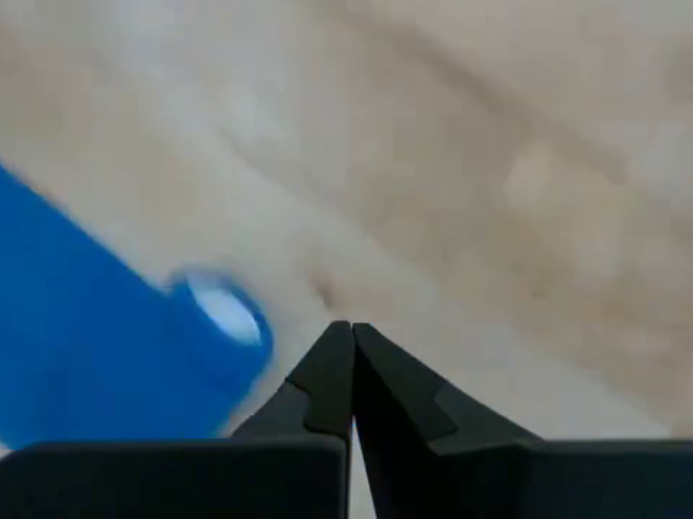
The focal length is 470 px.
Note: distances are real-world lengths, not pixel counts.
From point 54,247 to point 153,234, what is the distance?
0.138 feet

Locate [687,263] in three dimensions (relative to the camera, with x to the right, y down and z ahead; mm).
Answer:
(77, 1, 111)

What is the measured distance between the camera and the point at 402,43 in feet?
0.380

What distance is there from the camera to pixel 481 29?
0.365 ft

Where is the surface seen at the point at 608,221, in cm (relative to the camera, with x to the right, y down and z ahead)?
(6.0, -0.9, 11.3)

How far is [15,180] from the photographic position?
0.153 meters

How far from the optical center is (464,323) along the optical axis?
12.5 centimetres

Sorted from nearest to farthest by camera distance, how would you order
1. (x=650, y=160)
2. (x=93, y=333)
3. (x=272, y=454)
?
(x=272, y=454) → (x=650, y=160) → (x=93, y=333)

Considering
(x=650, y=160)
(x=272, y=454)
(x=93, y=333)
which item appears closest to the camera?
(x=272, y=454)

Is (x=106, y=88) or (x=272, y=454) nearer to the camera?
(x=272, y=454)

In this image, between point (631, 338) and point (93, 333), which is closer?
point (631, 338)

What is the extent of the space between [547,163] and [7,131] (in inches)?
6.60

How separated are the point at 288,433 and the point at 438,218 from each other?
77 millimetres

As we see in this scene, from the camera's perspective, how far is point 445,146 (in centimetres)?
11.8

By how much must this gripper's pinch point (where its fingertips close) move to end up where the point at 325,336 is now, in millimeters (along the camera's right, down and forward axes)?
(-6, -3, -12)

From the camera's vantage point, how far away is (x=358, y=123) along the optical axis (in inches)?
4.79

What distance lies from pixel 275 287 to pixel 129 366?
2.52 inches

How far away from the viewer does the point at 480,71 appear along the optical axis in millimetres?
113

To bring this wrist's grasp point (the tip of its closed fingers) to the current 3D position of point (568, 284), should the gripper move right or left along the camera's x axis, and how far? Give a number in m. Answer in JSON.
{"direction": "right", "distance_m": 0.052}

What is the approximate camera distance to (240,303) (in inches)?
5.52

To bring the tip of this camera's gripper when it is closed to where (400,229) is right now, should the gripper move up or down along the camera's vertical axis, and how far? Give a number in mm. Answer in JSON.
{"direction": "up", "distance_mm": 27}

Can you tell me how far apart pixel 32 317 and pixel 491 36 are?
0.174 meters

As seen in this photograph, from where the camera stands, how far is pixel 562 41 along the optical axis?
4.25 inches

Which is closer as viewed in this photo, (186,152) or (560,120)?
(560,120)

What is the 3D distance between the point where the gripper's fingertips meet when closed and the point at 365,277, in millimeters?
24

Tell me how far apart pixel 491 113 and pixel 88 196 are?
0.124 metres

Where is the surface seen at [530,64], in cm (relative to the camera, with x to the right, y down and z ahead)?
(4.2, -4.5, 11.0)
